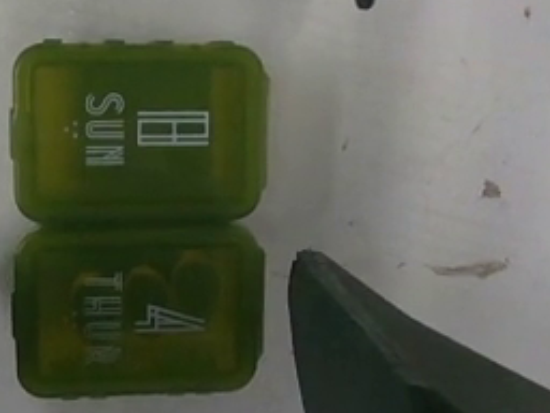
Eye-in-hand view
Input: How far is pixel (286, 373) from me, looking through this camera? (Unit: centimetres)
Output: 17cm
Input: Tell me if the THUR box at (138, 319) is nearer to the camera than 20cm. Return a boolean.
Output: true
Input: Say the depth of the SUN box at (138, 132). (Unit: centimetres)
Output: 13cm
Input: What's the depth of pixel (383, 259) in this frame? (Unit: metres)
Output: 0.17m
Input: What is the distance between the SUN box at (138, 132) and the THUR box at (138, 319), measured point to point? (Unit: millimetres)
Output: 31mm
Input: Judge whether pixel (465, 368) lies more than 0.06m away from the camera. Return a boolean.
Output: true
